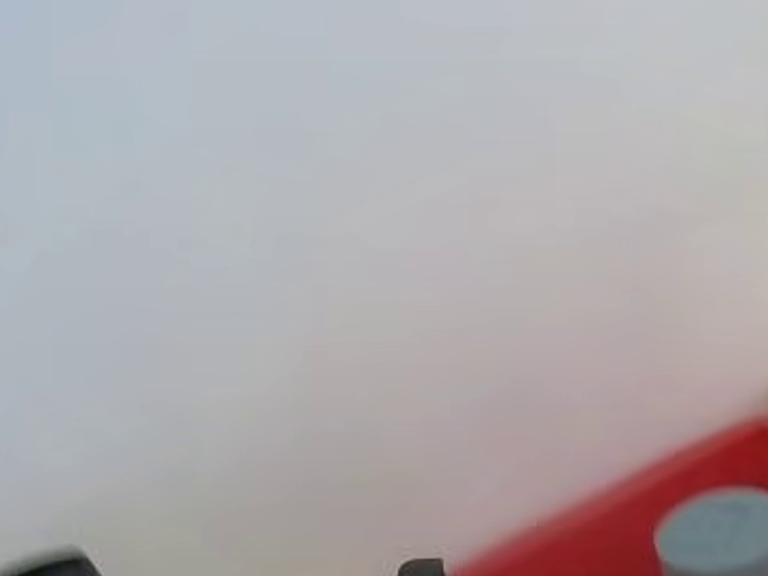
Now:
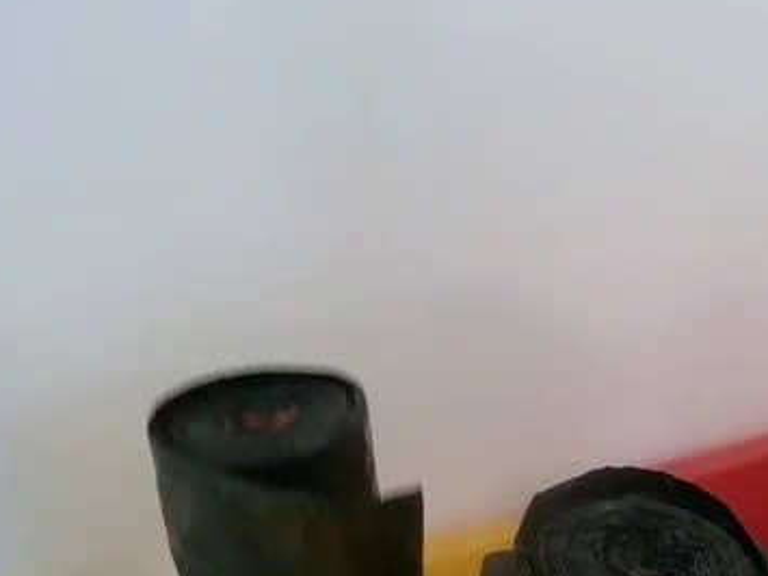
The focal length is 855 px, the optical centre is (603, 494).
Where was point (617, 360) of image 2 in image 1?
[446, 443]
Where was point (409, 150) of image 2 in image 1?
[143, 336]
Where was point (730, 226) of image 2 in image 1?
[520, 286]
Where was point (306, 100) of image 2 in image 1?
[29, 331]
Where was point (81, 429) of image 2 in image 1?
out of view
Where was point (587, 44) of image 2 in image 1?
[283, 188]
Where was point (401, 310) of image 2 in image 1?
[200, 466]
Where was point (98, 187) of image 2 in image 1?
out of view
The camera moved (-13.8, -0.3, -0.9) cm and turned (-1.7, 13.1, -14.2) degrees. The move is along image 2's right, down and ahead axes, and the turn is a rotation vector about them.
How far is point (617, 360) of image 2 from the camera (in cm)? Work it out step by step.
Same point in image 1: (446, 443)
Lens distortion: small
Without the rotation = (446, 443) rotated by (1.7, -13.1, 14.2) degrees = (255, 348)
Disparity in x = 255 - 617 = -362 px
Pixels from centre = 255 - 603 = -348 px
Depth = (focal length × move right - pixels from centre × move ahead) / disparity = (855 × (-13.8) - (-348) × (-0.9)) / (-362) = (-11799 - 313.2) / (-362) = -12112.2 / (-362) = 33.5 cm
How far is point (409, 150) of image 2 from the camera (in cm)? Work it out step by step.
Same point in image 1: (143, 336)
Lens distortion: small
Without the rotation = (143, 336) rotated by (1.7, -13.1, 14.2) degrees = (-83, 127)
Disparity in x = -83 - 409 = -492 px
Pixels from centre = -83 - 603 = -686 px
Depth = (focal length × move right - pixels from centre × move ahead) / disparity = (855 × (-13.8) - (-686) × (-0.9)) / (-492) = (-11799 - 617.4) / (-492) = -12416.4 / (-492) = 25.2 cm
